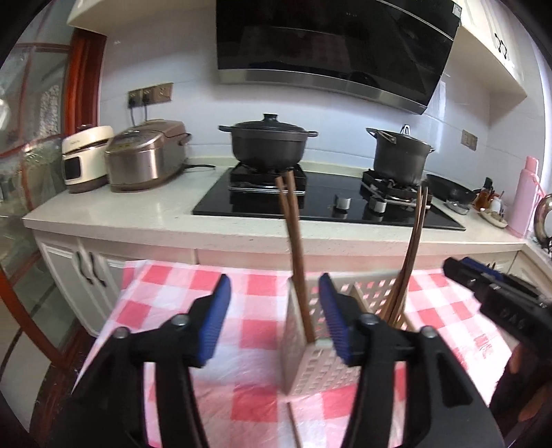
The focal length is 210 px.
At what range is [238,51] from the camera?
566 millimetres

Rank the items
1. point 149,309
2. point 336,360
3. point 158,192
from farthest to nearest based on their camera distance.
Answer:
point 158,192
point 149,309
point 336,360

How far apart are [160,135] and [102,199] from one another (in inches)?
11.00

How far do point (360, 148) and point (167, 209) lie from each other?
847mm

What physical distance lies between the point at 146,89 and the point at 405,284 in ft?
3.815

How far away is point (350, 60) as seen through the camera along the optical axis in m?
0.575

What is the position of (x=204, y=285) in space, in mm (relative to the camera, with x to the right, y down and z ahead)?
(-137, 116, 390)

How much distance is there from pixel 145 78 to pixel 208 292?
1018 millimetres

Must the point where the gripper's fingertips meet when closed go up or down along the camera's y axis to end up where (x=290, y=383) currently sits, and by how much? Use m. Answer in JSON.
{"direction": "down", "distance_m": 0.142}

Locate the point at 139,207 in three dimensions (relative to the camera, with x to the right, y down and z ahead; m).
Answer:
(-0.353, -0.050, 0.472)

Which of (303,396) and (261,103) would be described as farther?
(261,103)

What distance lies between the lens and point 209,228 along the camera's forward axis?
40.0 centimetres

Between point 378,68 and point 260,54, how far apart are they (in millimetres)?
454

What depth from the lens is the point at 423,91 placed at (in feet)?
2.003

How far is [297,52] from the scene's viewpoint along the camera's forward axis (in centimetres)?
57.1

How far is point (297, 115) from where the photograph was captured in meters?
0.827

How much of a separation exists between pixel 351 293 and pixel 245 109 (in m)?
0.852

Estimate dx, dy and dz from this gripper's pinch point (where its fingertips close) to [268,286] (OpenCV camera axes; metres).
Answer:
(-0.012, 0.082, 0.271)

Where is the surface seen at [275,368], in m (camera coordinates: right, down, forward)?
(0.001, 0.197, 0.248)

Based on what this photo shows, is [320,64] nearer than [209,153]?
Yes

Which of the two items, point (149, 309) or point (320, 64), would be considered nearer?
point (149, 309)

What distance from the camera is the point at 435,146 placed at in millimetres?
859

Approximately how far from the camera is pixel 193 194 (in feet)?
1.855

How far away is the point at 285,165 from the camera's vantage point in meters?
0.587

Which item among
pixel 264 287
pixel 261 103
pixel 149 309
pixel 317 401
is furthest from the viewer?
pixel 261 103

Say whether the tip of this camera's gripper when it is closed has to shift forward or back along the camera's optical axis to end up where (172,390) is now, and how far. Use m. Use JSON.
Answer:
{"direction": "back", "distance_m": 0.087}

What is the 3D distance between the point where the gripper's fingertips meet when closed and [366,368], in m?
0.082
